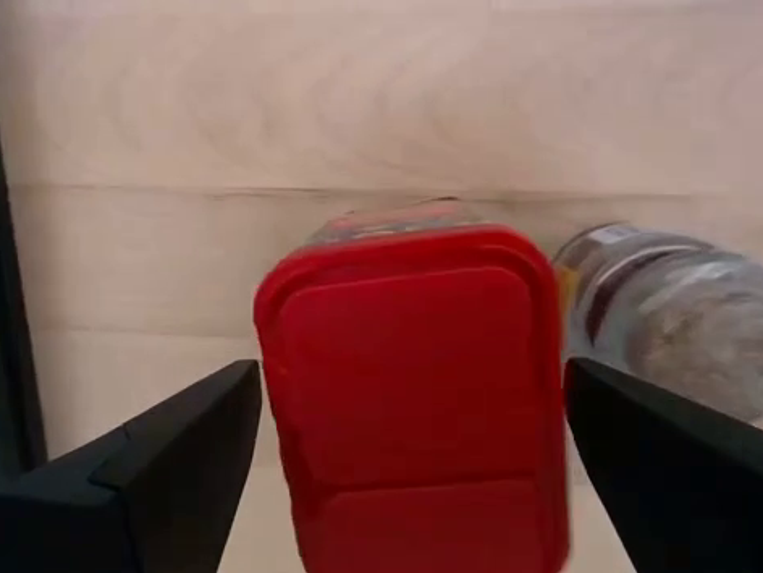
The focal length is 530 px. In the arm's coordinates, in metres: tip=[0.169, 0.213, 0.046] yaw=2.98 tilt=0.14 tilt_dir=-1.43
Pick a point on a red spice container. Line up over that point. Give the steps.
Red spice container: at (406, 309)
Going straight down, the gripper lands at: (406, 387)
Offset right in the image ≈ -0.002 m
Offset up in the image ≈ 0.024 m
Image right, in the arm's axes = (cos(yaw), sin(yaw)) = (cos(2.98), sin(2.98)) = (-0.987, 0.161)
Image up, in the arm's axes = (-sin(yaw), cos(yaw)) = (-0.161, -0.987)
Move = offset right × image right + offset up × image up = -0.002 × (-0.987, 0.161) + 0.024 × (-0.161, -0.987) = (-0.002, -0.024) m
Goal = tip + move = (0.169, 0.213) + (-0.002, -0.024) = (0.167, 0.189) m
Length of the move = √((-0.002)² + (-0.024)²) = 0.024 m
Lined up already (within 0.02 m)? 0.024 ≥ 0.02, so no
